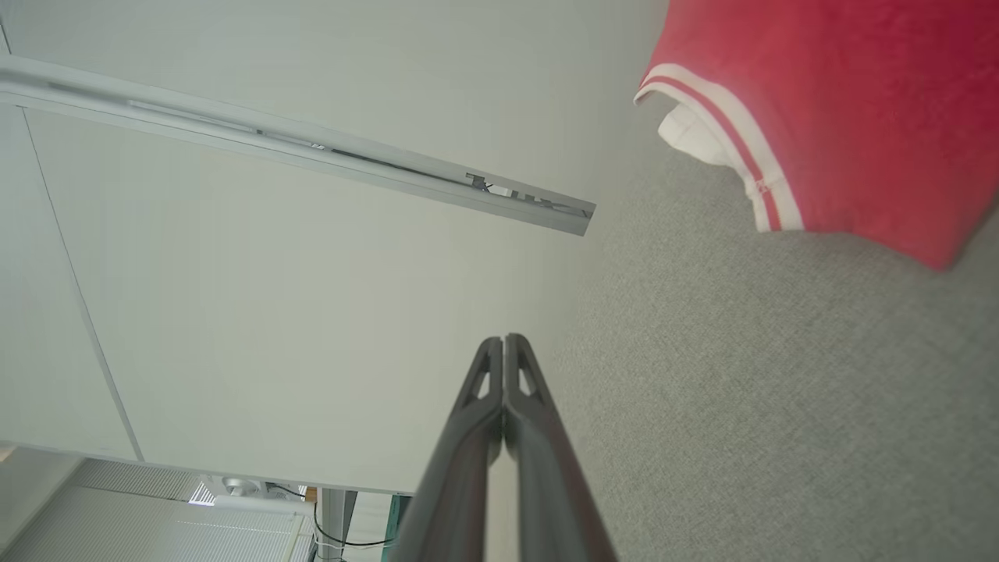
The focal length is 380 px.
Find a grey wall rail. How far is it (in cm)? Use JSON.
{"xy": [531, 205], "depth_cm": 74.1}
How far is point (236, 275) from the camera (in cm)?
78.2
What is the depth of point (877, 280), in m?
0.137
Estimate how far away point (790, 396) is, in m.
0.161
